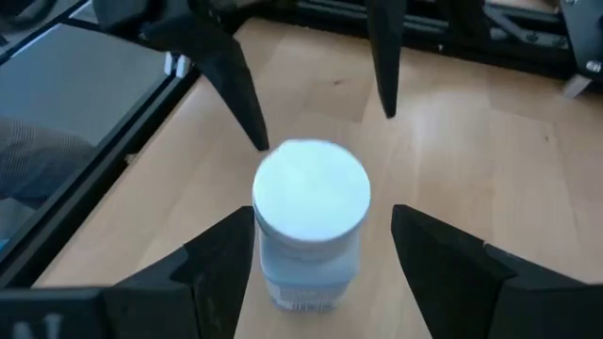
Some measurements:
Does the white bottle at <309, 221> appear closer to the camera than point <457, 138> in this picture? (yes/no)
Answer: yes
